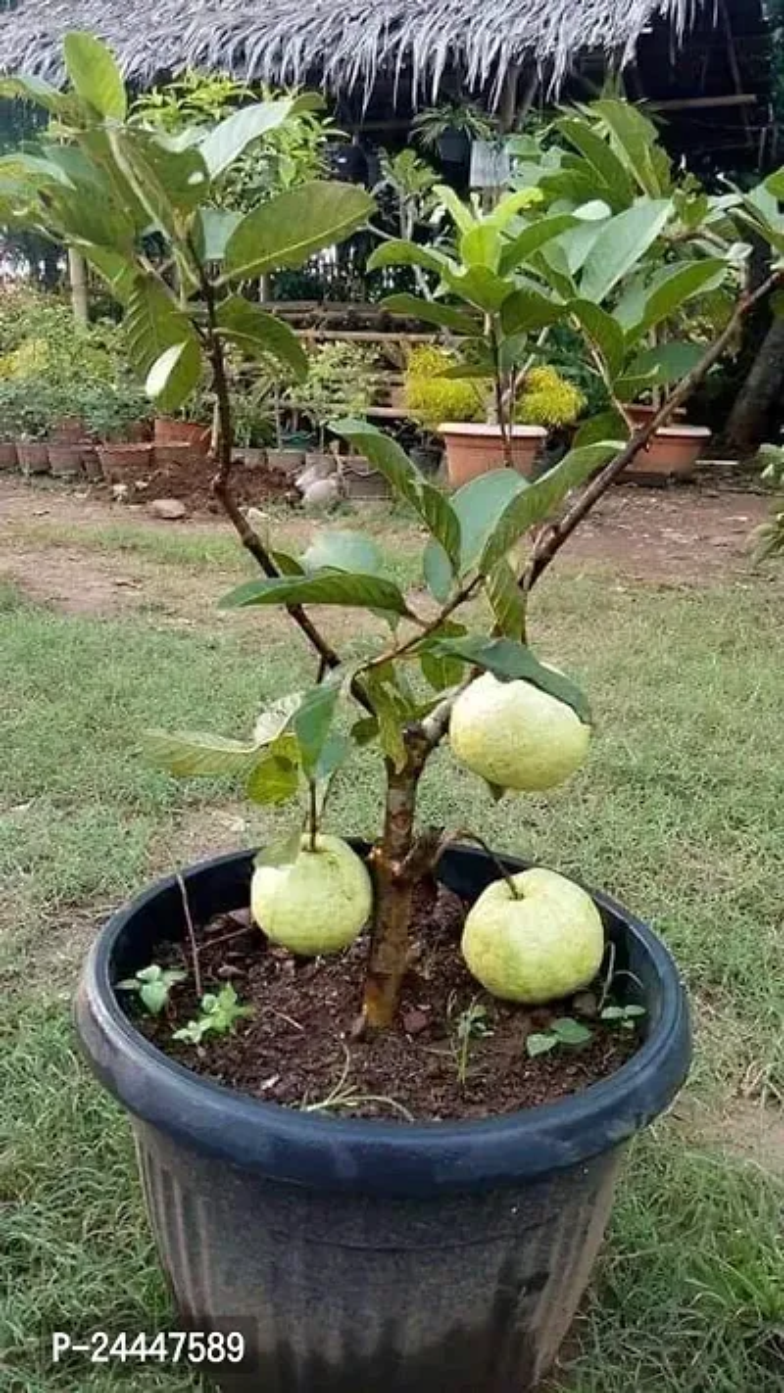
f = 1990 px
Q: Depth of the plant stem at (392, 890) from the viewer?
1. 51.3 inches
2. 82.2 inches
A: 1
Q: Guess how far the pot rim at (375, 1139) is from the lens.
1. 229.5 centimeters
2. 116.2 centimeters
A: 2
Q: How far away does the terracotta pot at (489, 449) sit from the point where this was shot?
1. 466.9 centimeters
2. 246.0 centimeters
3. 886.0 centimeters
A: 1
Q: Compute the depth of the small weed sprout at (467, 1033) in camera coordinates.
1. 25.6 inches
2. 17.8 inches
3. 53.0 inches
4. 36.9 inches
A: 3
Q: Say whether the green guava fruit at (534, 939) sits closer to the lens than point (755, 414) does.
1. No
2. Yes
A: 2
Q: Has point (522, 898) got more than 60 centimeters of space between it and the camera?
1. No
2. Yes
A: 2
